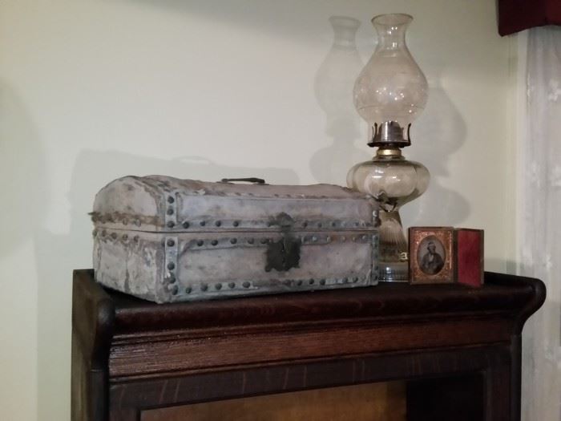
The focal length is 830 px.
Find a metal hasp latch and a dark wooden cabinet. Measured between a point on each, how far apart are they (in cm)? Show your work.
Metal hasp latch: at (284, 246), depth ≈ 129.3 cm
Dark wooden cabinet: at (303, 347), depth ≈ 130.0 cm
Difference in the image plane ≈ 16.1 cm
Depth difference = 130.0 - 129.3 = 0.7 cm
Distance = √(difference in the image plane² + depth difference²) = √(16.1² + 0.7²) = 16.1 cm
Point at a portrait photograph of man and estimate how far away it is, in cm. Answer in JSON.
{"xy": [431, 256], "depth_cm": 145.6}
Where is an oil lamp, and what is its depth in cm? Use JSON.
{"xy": [390, 134], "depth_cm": 154.6}
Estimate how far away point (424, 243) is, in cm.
145.0
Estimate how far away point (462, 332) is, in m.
1.415
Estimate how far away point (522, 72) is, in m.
1.942
